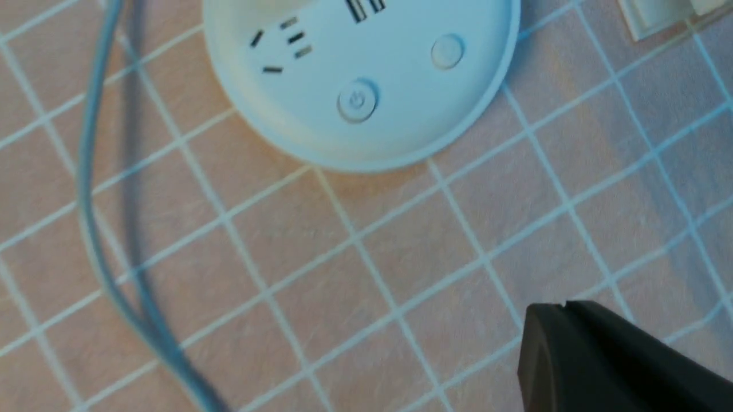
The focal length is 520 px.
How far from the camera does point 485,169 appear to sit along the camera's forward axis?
0.246m

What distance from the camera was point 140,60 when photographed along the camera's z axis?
0.237 metres

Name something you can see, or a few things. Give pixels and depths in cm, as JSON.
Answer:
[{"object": "plain button", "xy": [447, 50], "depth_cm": 21.3}, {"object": "power button", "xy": [356, 101], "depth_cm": 21.0}]

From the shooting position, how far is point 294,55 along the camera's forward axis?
0.690ft

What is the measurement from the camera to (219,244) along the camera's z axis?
24.0cm

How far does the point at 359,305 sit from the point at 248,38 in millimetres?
127

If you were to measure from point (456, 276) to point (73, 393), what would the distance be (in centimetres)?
18.4

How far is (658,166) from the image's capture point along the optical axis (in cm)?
25.1

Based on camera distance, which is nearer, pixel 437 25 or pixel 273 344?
pixel 437 25

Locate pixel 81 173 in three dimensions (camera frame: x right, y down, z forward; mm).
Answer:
(-129, -18, 234)

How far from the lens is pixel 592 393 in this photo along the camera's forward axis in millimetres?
86

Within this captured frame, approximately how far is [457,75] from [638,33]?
0.329ft

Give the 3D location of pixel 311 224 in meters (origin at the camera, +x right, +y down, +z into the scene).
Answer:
(-0.027, 0.005, 0.242)

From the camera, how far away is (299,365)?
244 mm

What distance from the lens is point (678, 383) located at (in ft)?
0.269

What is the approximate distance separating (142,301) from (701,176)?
10.72 inches
